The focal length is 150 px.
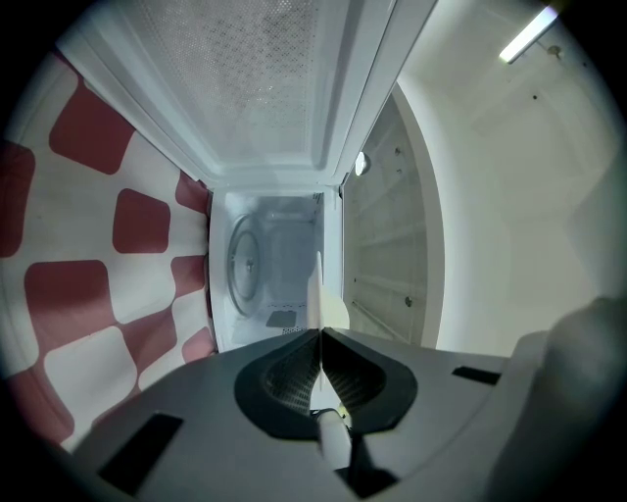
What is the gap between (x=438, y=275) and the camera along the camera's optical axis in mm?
1092

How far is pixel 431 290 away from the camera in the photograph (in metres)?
1.152

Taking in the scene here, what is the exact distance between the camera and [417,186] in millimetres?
2376

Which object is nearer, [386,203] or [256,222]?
[256,222]

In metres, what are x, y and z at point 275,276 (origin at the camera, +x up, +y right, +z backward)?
(-0.078, -0.134, -0.481)

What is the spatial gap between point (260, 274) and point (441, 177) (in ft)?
5.742

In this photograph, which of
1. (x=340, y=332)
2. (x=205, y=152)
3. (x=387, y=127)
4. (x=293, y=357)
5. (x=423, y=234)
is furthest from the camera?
(x=387, y=127)

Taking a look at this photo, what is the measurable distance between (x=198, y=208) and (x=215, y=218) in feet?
0.117

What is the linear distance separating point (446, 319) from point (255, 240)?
1611 millimetres

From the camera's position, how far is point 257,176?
0.661 ft

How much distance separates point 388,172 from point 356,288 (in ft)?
12.643

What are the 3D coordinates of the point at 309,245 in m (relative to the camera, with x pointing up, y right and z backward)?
(0.027, -0.022, -0.495)

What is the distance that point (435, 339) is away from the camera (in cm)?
101.6

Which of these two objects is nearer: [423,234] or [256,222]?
[256,222]

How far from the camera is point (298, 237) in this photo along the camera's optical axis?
1.614 feet

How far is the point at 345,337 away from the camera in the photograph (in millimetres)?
87

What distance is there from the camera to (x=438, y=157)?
3.656 ft

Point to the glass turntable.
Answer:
(246,266)
